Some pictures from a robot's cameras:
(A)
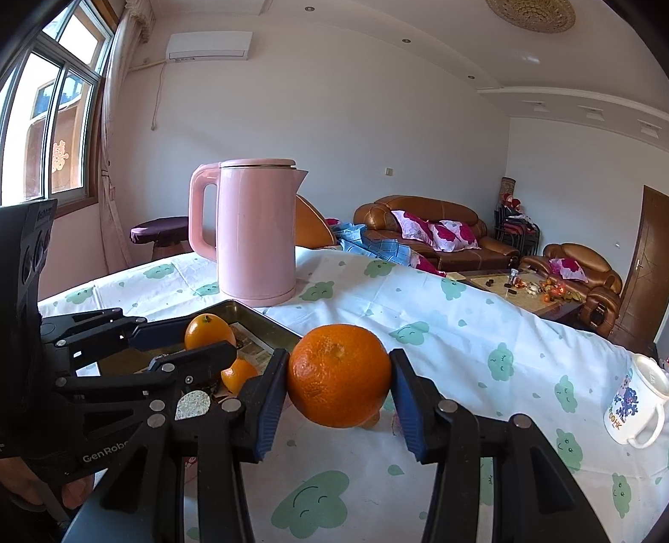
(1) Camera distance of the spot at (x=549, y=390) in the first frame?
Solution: Approx. 239 mm
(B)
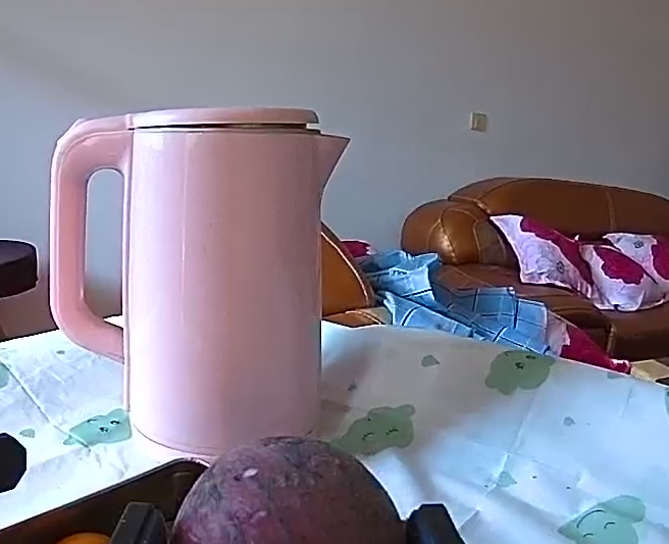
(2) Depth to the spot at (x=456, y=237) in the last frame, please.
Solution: Approx. 2577 mm
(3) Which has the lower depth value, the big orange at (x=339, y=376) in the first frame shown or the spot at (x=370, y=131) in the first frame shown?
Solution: The big orange at (x=339, y=376) in the first frame shown
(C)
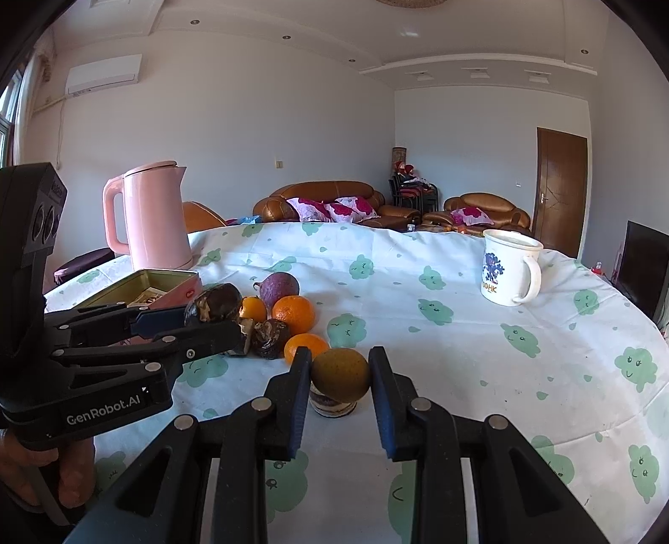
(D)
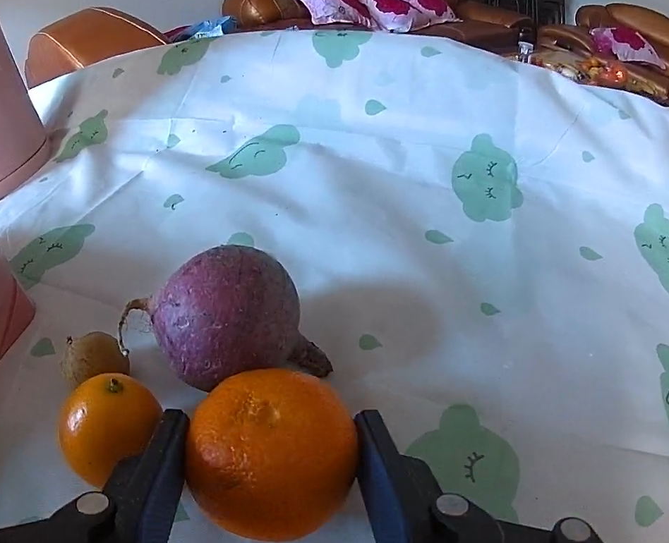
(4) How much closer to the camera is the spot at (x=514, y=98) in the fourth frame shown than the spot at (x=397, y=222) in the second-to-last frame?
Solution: 2913 mm
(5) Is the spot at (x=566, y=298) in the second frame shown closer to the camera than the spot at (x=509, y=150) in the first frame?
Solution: Yes
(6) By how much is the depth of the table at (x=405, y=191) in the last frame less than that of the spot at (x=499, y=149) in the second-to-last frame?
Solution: 2902 mm
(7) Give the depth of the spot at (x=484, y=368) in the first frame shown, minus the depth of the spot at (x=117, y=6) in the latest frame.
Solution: -1540 mm
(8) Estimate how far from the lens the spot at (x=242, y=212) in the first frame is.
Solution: Approx. 361 mm
